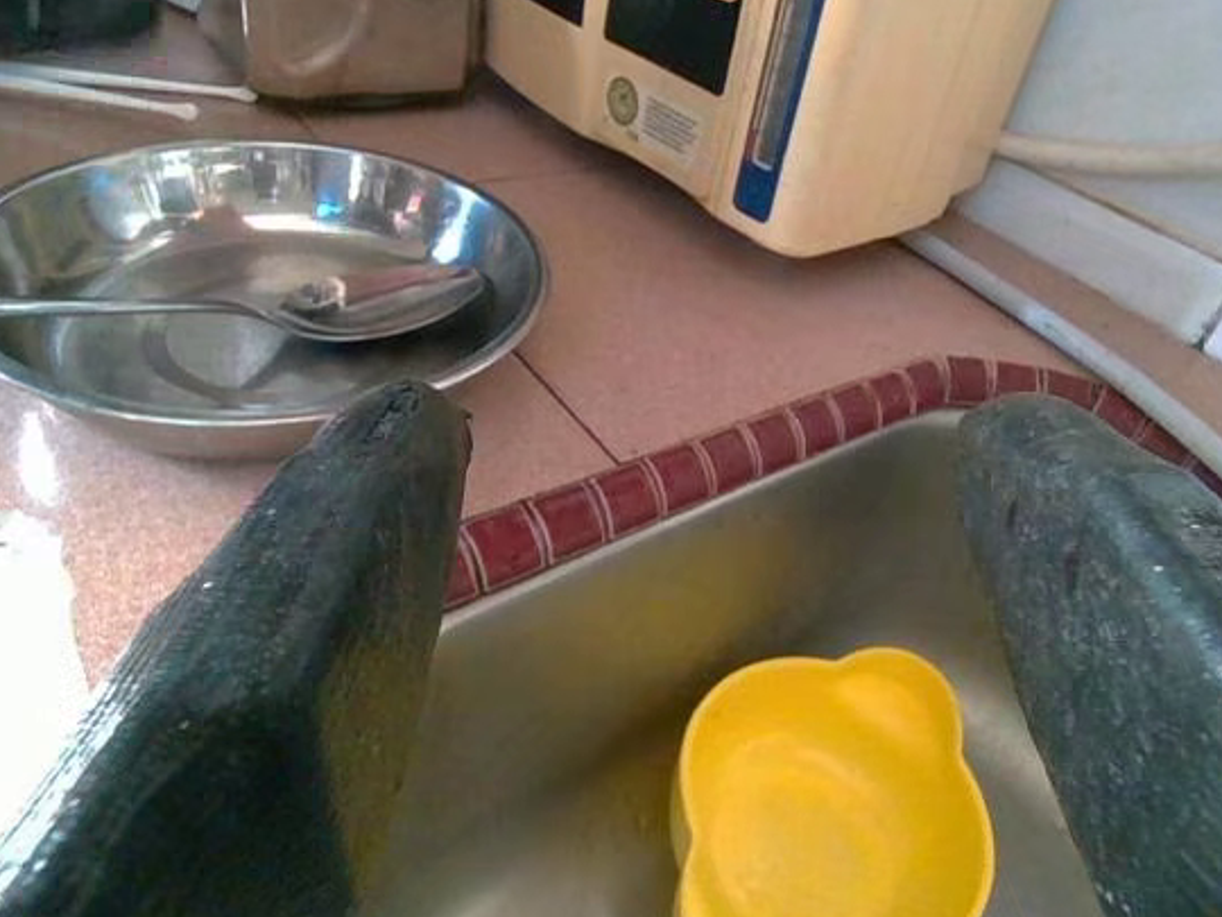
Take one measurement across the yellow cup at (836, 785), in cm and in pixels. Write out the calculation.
True span ~ 10.9 cm
Edge pixels: (673, 785), (978, 785)
Span in the image = 978 - 673 = 305 px
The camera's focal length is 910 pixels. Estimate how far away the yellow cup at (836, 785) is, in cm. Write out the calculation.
Depth = focal length * true span / span in the image = 910 * 10.9 / 305 = 32.5 cm
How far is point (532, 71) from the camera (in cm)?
42.2
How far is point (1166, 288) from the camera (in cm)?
38.8
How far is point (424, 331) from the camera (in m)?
0.293
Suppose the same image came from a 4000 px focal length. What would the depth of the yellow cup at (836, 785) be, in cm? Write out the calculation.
Depth = focal length * true span / span in the image = 4000 * 10.9 / 305 = 143.0 cm
